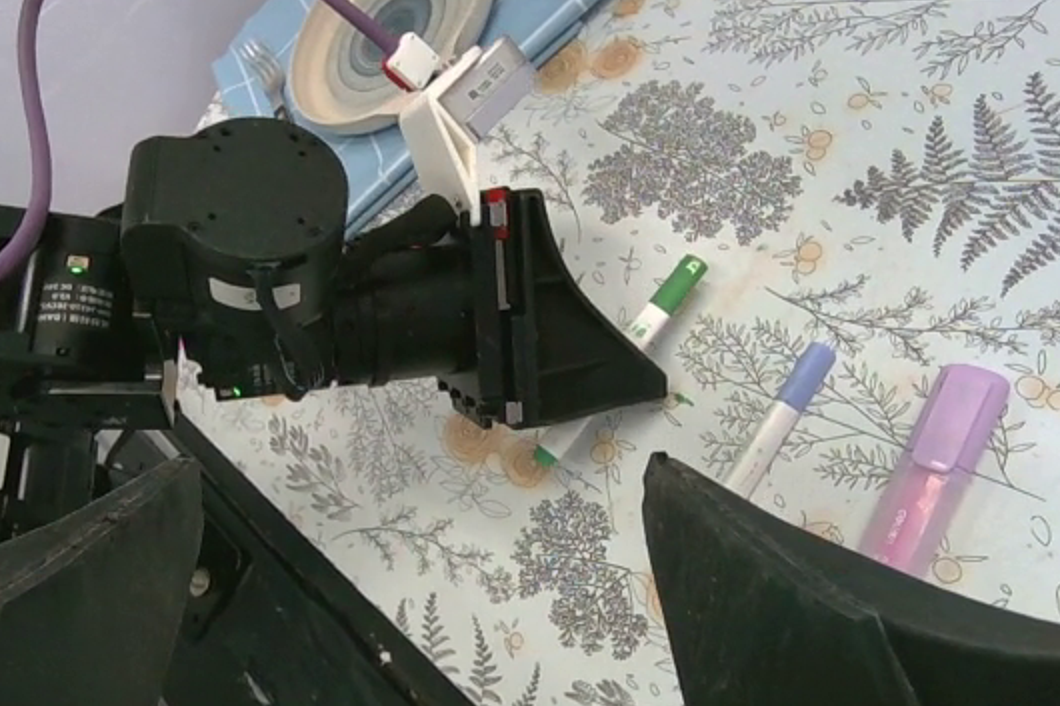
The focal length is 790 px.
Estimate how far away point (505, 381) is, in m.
0.326
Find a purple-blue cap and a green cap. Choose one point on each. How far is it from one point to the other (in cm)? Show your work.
Purple-blue cap: at (815, 365), depth ≈ 33.9 cm
Green cap: at (667, 297), depth ≈ 38.2 cm
Gap in the image plane ≈ 6.2 cm
Depth gap = 38.2 − 33.9 = 4.3 cm
Total distance = √(gap in the image plane² + depth gap²) = √(6.2² + 4.3²) = 7.5 cm
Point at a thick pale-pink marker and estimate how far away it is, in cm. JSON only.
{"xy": [965, 405], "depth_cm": 29.2}
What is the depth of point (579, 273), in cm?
43.5
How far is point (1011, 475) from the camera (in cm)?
29.1
